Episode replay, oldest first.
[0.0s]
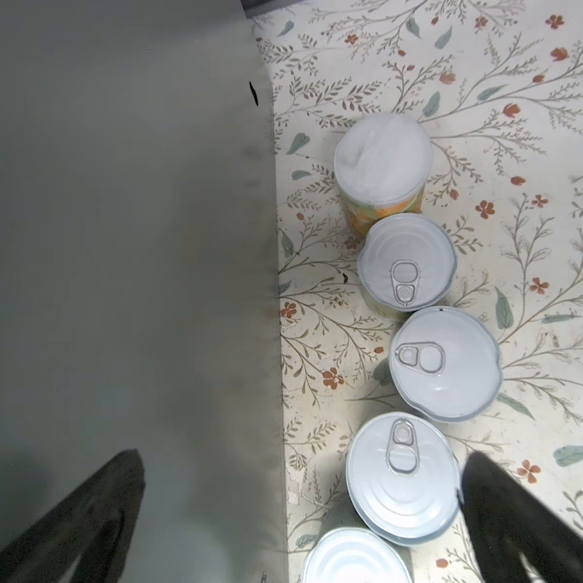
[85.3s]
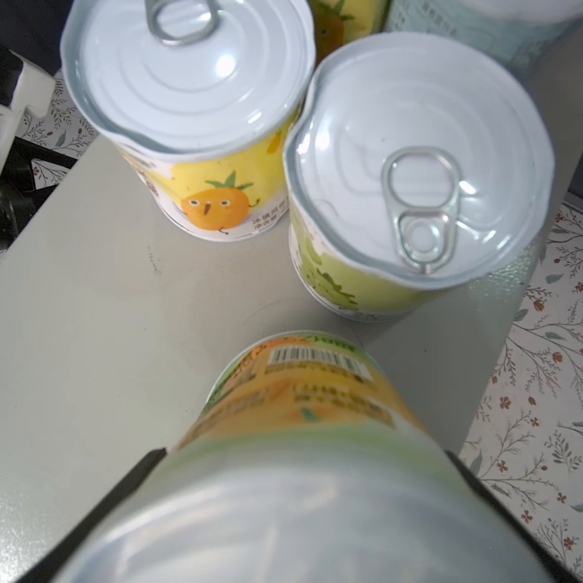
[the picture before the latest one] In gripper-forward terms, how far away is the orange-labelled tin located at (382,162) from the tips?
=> Ignoring sideways offset, the orange-labelled tin located at (382,162) is ahead of the fingertips along the gripper's axis by 204 mm.
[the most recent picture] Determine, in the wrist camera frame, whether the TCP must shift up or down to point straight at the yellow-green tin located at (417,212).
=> To be aimed dead at the yellow-green tin located at (417,212), I should move in my camera view up.
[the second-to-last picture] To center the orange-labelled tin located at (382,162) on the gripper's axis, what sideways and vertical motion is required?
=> To face the orange-labelled tin located at (382,162) head-on, the hand should translate 66 mm to the right and 53 mm up.
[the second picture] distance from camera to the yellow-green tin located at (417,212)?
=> The distance between the camera and the yellow-green tin located at (417,212) comes out to 89 mm.
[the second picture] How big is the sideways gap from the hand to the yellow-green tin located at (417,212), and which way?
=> The arm's lateral step to align the jaws with the yellow-green tin located at (417,212) is 33 mm to the right.
